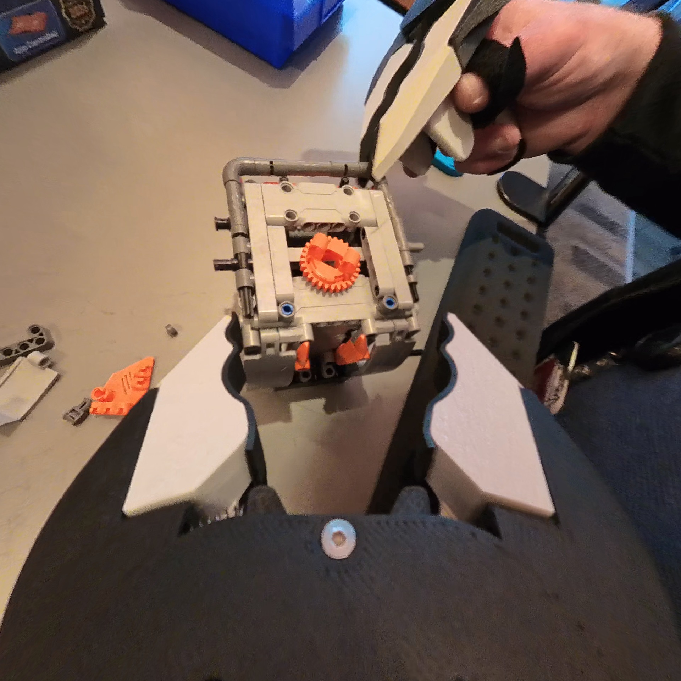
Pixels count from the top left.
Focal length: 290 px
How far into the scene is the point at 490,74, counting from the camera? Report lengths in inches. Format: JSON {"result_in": 6.0}
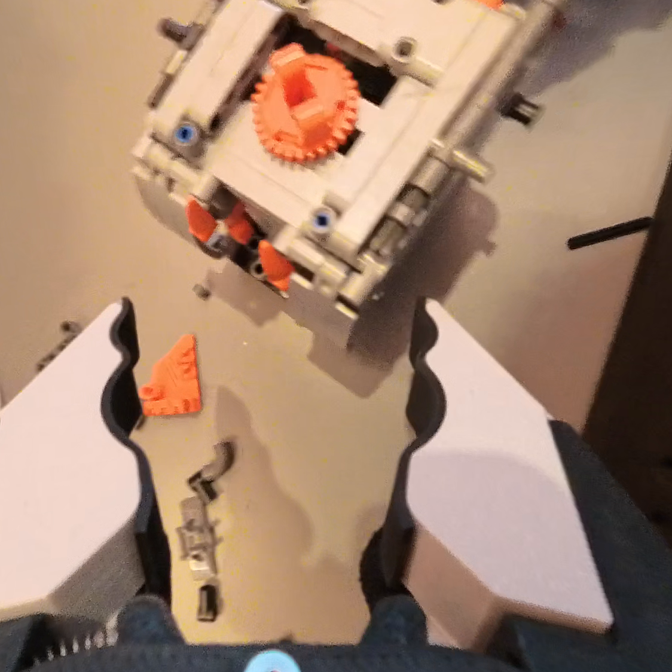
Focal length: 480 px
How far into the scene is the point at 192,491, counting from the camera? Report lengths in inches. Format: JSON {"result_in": 8.8}
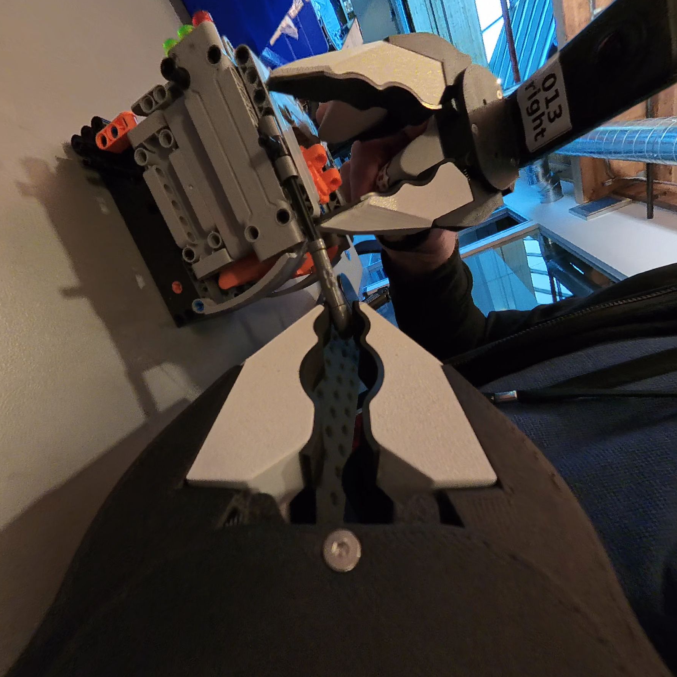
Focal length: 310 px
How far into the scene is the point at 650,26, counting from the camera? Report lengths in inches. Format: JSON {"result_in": 5.0}
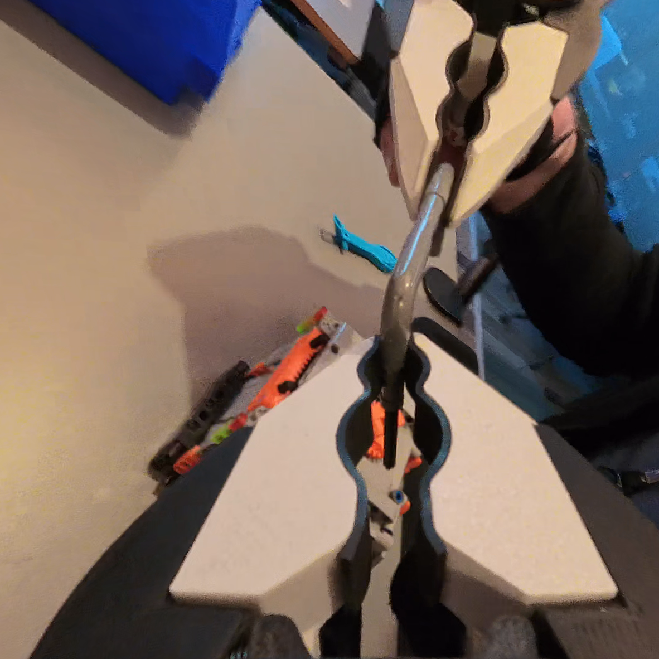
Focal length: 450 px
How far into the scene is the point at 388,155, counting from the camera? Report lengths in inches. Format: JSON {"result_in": 9.1}
